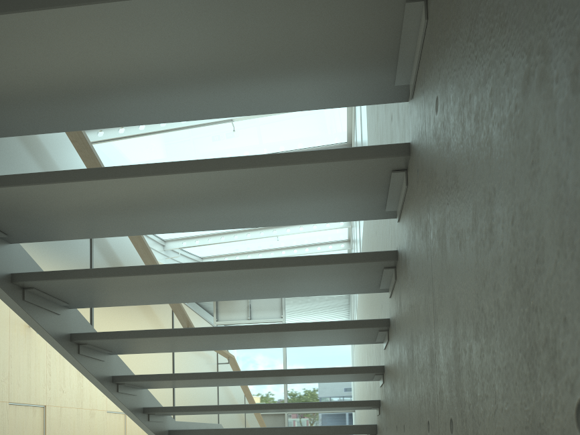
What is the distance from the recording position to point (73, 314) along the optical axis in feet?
9.02

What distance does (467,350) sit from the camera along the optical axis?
36.5 inches

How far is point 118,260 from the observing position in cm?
347

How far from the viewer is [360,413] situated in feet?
27.9

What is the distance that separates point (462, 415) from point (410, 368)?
2.60ft

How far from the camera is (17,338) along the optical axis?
769 centimetres

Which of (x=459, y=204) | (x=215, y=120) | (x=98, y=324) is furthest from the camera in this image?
(x=215, y=120)

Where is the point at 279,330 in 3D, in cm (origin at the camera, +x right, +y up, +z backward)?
(-5, -50, -259)

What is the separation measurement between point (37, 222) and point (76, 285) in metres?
0.33

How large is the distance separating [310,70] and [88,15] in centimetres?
55

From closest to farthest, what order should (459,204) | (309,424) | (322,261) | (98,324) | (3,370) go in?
(459,204), (322,261), (98,324), (3,370), (309,424)

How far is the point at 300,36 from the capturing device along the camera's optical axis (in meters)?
1.54

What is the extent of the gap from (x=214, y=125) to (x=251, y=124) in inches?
21.2

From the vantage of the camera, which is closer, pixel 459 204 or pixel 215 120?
pixel 459 204

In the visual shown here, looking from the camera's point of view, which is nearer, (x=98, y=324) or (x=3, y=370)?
(x=98, y=324)

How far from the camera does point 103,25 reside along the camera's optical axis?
1487 millimetres

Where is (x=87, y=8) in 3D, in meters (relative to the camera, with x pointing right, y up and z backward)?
(-0.44, 0.43, -1.44)

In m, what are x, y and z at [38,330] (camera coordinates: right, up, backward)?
(-1.11, -0.48, -2.46)

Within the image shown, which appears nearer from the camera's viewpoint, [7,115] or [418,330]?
[418,330]

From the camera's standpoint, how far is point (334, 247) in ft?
48.7

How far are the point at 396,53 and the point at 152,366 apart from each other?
2.86 metres

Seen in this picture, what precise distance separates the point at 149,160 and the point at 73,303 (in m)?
7.39

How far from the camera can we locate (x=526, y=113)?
68 centimetres
